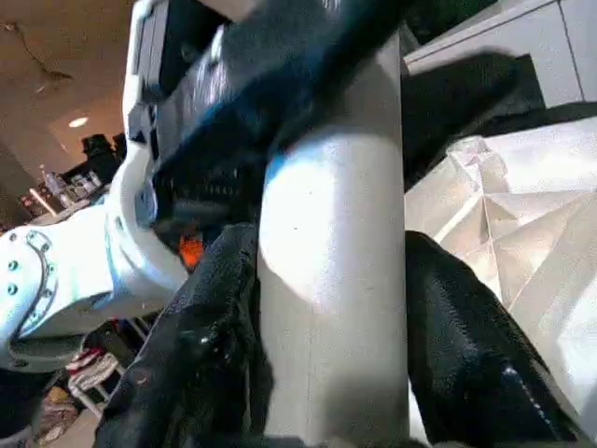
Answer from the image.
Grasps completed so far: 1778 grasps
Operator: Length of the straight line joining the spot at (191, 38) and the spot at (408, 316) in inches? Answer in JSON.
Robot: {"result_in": 5.6}
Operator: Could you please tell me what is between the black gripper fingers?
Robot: A white cylindrical object
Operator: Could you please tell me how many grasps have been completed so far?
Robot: So far, 1778 grasps have been completed.
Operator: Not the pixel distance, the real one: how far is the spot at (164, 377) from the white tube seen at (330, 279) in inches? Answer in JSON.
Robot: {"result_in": 1.5}
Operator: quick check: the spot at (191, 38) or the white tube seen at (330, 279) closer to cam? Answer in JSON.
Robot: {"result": "white tube seen at (330, 279)"}
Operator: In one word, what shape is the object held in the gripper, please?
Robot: Cylindrical
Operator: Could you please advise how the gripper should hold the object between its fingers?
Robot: Firmly, from both sides
